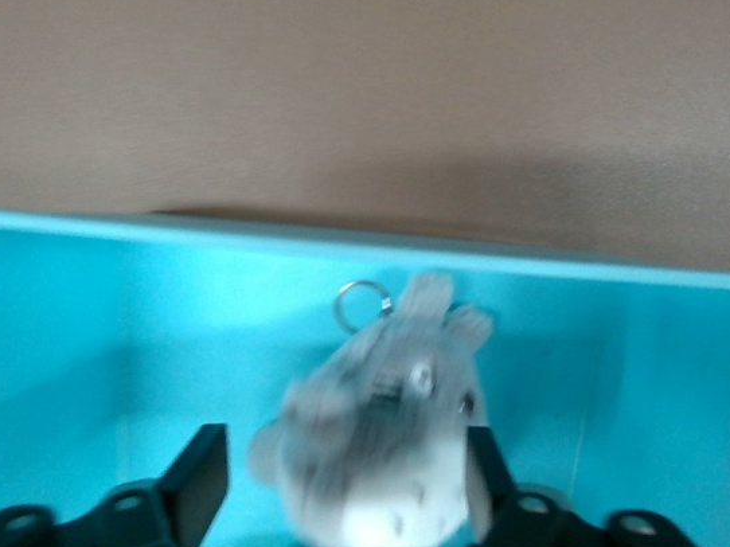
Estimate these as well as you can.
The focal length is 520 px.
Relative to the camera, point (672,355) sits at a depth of 18.9 centimetres.
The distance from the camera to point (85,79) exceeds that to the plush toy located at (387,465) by 6.3 centimetres.
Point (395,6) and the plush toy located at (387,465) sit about 17.9 centimetres from each other.
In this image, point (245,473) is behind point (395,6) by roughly 4.1 centimetres.
